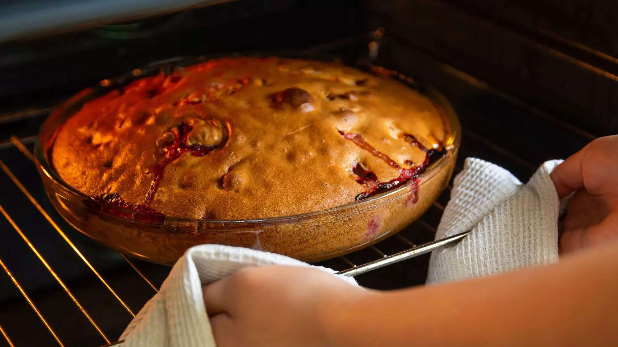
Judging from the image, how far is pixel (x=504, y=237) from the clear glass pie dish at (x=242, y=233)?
Pixel (x=504, y=237) and the clear glass pie dish at (x=242, y=233) are 168 mm apart.
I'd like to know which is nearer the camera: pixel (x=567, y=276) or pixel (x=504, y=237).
Between pixel (x=567, y=276) and pixel (x=504, y=237), the one closer to the camera is pixel (x=567, y=276).
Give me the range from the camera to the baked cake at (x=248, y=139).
Looking through the camera, the baked cake at (x=248, y=139) is about 703 mm away.
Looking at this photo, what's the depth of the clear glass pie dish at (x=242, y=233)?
The estimated depth of the clear glass pie dish at (x=242, y=233) from the camera is 638 mm.
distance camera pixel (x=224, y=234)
The camera depth at pixel (x=224, y=234) is 639 mm.
